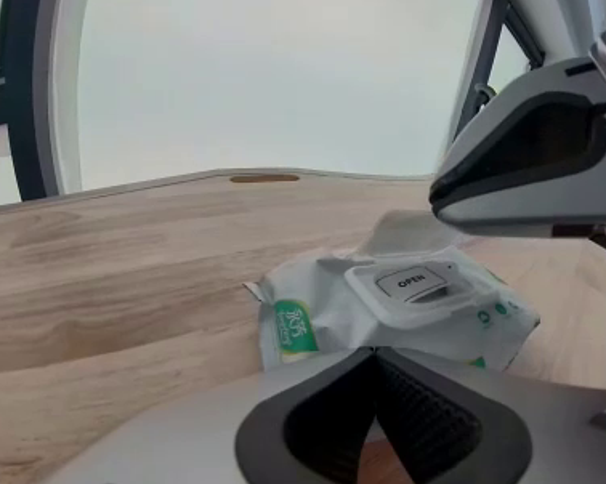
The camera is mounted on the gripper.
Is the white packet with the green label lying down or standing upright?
Lying down
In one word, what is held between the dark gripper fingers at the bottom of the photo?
Nothing
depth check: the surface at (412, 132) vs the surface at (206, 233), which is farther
the surface at (412, 132)
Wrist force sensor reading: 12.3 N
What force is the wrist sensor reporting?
The wrist sensor is reporting a force of 12.3 N.
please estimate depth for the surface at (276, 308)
13.1 centimeters
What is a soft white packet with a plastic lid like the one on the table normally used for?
It is normally used to store wet wipes and keep them moist.
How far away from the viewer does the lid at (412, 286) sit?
13.2 centimeters
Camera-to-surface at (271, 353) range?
13.2 centimeters
